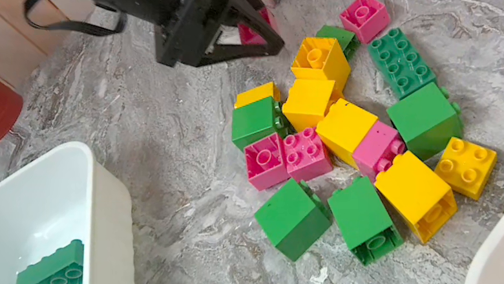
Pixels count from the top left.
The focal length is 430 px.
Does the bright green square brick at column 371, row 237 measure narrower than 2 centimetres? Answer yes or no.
no

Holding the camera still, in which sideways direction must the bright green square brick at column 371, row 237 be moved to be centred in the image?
left

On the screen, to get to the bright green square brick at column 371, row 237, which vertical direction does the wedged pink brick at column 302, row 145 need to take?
down

